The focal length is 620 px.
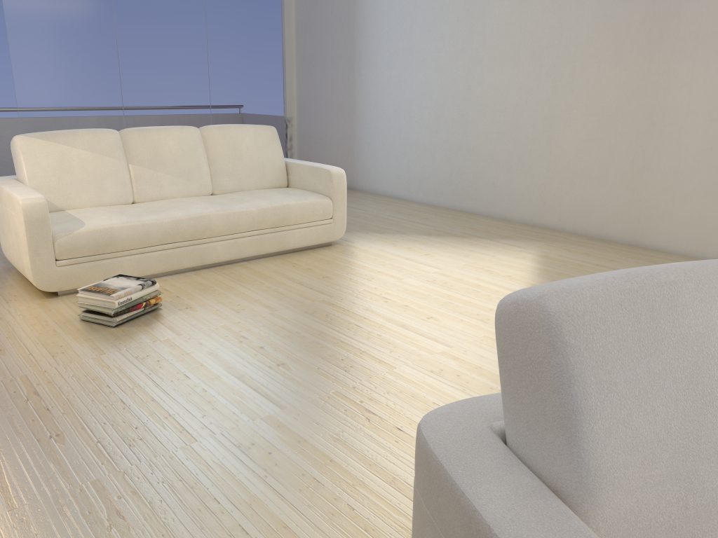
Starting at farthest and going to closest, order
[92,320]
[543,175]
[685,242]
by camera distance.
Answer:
1. [543,175]
2. [685,242]
3. [92,320]

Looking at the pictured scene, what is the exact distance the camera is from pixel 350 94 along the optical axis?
6939 millimetres

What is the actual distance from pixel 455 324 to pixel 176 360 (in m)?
1.34

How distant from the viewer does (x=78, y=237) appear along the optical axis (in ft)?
11.2

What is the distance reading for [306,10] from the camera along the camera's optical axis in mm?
7286

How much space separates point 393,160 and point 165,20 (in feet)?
9.26

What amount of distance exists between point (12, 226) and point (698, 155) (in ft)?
14.3

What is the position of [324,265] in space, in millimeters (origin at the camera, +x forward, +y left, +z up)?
(4096, 229, 21)

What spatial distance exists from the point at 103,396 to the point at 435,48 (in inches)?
184

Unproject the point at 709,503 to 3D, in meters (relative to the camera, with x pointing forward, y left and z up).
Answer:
(0.91, -0.51, -0.34)

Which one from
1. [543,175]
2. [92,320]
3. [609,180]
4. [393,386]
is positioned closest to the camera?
[393,386]

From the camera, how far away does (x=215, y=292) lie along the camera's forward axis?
355 cm

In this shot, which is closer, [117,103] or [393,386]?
[393,386]

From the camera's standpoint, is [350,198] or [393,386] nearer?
[393,386]

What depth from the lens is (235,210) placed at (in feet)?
13.2

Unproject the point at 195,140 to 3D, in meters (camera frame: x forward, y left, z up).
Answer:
(4.43, 1.17, 0.92)

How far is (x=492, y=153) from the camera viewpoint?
557 centimetres

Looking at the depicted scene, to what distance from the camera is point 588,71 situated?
474 cm

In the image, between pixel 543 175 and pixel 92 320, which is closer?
pixel 92 320

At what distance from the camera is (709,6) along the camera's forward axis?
4.04m

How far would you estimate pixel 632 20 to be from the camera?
4.42 m

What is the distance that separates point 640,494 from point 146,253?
130 inches

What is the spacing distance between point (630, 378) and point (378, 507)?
105 centimetres
